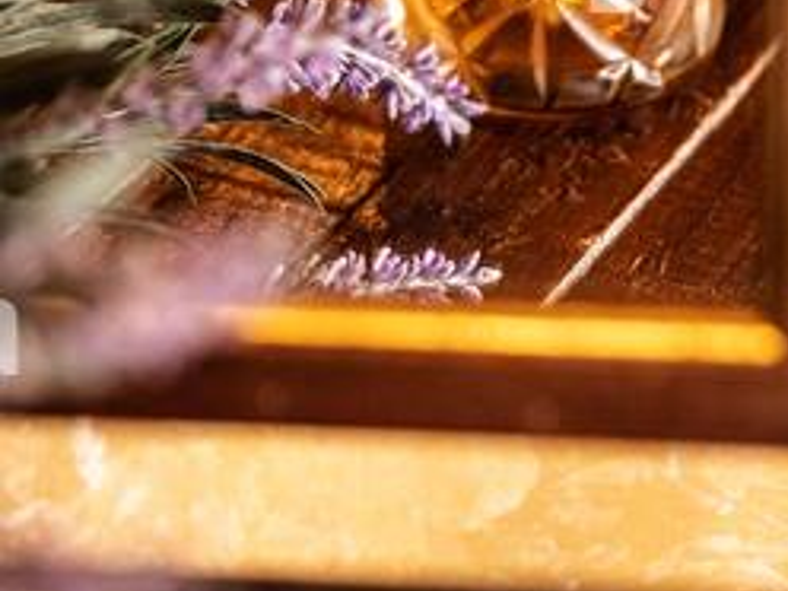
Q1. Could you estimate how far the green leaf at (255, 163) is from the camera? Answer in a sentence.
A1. The distance between the lens and the green leaf at (255, 163) is 91.3 cm.

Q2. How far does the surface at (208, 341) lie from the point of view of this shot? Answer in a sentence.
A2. Seen from the camera, the surface at (208, 341) lies at a depth of 84.9 cm.

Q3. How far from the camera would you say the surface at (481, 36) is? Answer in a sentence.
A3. The surface at (481, 36) has a depth from the camera of 93.4 cm.

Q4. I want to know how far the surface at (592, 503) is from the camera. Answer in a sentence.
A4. The distance between the lens and the surface at (592, 503) is 86.6 cm.

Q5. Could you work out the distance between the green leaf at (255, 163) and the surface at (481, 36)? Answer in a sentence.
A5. The segment joining the green leaf at (255, 163) and the surface at (481, 36) has a length of 5.7 cm.

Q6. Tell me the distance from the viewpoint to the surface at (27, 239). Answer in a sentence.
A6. The distance between the lens and the surface at (27, 239) is 83.4 cm.

